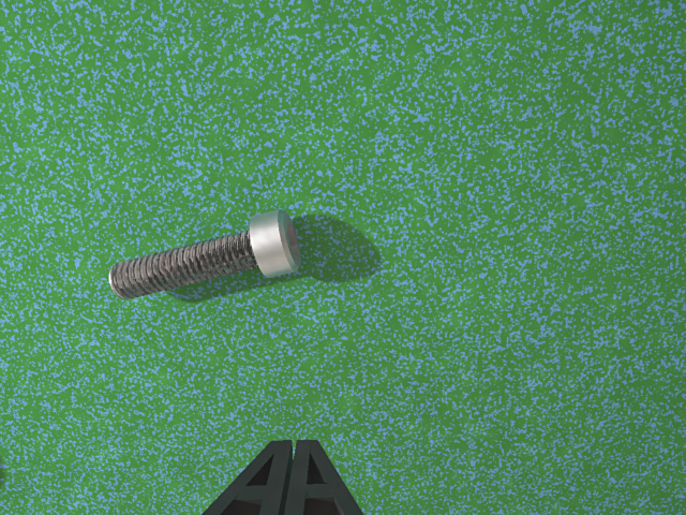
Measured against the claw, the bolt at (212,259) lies left.
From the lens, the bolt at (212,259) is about 185 millimeters away.
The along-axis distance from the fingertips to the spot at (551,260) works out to 116 millimeters.
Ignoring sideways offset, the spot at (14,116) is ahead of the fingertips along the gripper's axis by 127 millimeters.
